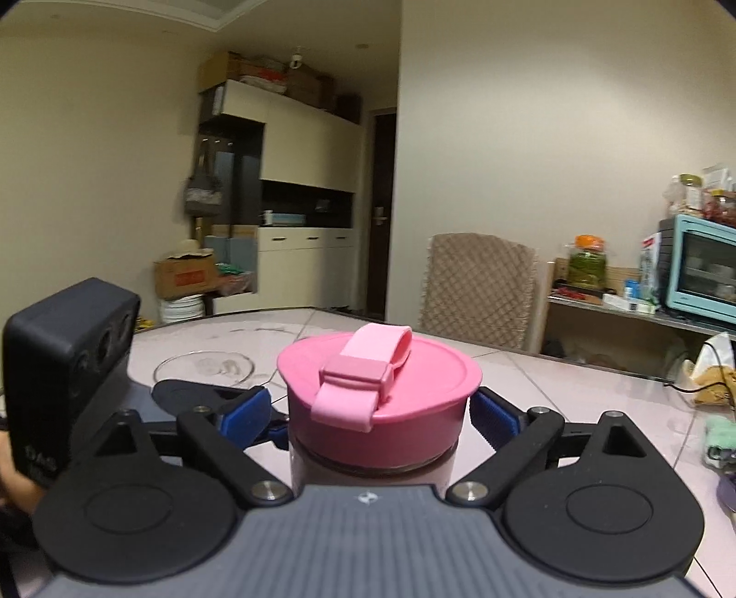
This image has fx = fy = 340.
Give an estimate of the distance between the padded chair seen at 479,290 and the pink cap seen at 377,391. Answer in metres.

1.17 m

Determine whether point 446,508 is positioned farther from the camera than the padded chair seen at 479,290.

No

Along the viewing direction, how far away is point 170,66? Answer in metres.

1.61 m

How much farther into the scene does point 628,313 lie than the pink cap seen at 377,391? Answer in metres.

0.64 m

Tell me the distance from the viewpoint to point 370,145. Answer in metres.

3.03 m

Between point 370,145 and point 628,313, what's the distance? Answer in metres.

2.88 m

So how far is point 446,508 from point 488,261? Answer in metres.

1.22 m

Need the camera-distance difference: point 253,162 minus point 488,261. Answer in metres.

1.03 m

